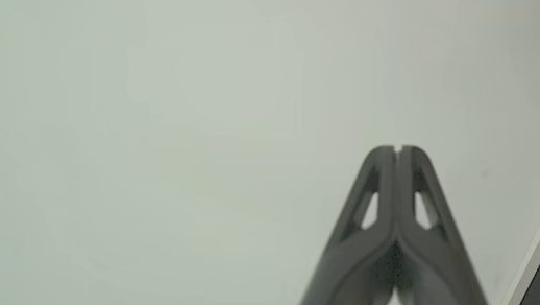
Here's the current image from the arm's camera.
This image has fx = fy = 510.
[request] does the spot at x=289, y=195 exceed 50 centimeters in distance from the camera
Write 1 for yes and 0 for no.
[reply] 1
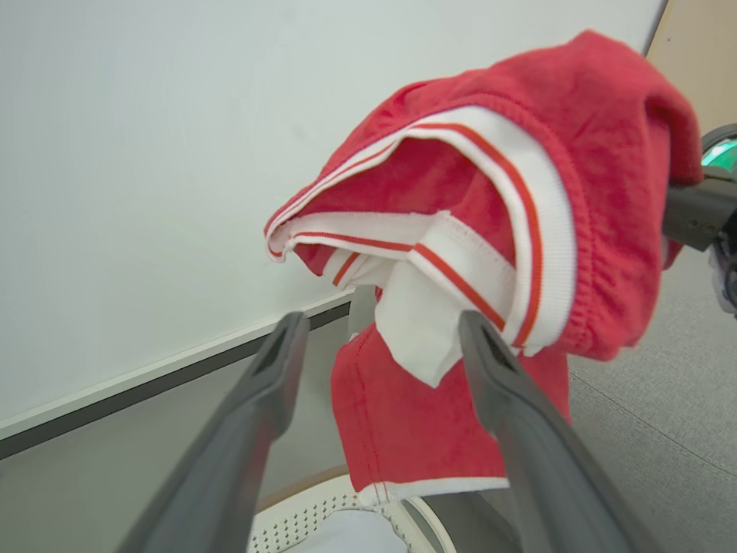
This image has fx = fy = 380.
[request] does the spot at x=34, y=347 exceed 30 centimeters in distance from the camera
Write 1 for yes and 0 for no.
[reply] 1
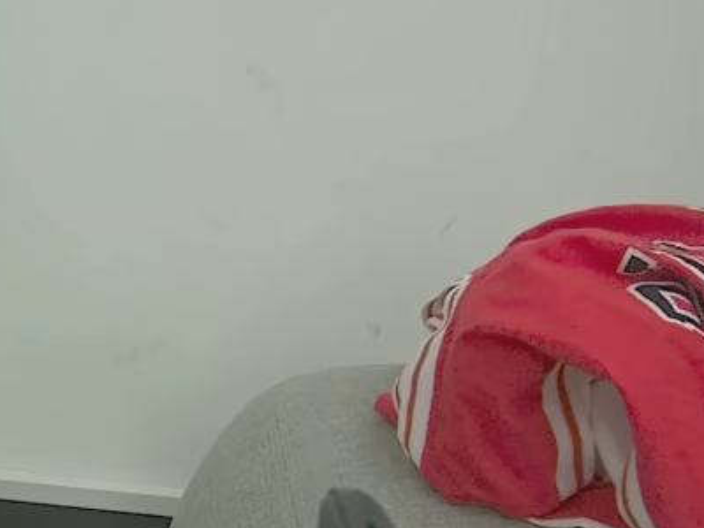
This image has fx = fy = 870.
[request] does the spot at x=198, y=282 exceed 200 centimeters in distance from the camera
Write 1 for yes and 0 for no.
[reply] 0
